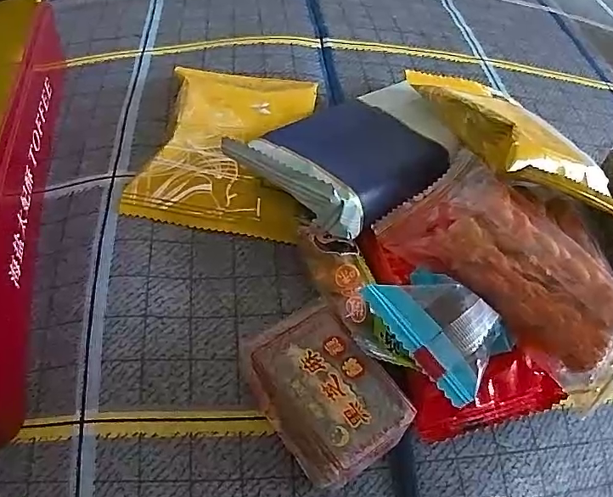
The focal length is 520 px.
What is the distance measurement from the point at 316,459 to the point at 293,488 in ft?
0.055

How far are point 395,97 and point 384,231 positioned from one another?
8.1 cm

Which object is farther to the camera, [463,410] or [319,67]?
[319,67]

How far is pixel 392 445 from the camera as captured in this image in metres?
0.149

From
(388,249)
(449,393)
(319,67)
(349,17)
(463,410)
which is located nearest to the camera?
(449,393)

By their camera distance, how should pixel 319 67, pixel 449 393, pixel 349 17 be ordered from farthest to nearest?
1. pixel 349 17
2. pixel 319 67
3. pixel 449 393

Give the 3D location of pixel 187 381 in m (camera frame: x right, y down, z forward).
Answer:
(-0.040, 0.044, 0.166)

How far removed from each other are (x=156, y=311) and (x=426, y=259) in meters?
0.098

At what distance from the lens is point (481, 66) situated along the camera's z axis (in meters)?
0.304

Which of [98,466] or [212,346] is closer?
[98,466]

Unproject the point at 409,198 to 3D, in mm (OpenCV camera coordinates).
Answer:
(40, -20, 199)

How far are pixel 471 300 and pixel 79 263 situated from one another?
144 mm

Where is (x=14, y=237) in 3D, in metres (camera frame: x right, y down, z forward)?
(-0.104, -0.008, 0.168)

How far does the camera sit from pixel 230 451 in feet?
0.505

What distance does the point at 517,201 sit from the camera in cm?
18.3

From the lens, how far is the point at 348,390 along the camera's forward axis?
147 mm

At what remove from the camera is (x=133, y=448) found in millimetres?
150

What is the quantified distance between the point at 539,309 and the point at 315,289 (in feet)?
0.250

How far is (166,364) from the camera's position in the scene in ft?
0.555

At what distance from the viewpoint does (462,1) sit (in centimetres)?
36.3

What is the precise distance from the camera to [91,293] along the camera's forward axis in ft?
0.602

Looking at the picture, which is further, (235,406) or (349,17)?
(349,17)
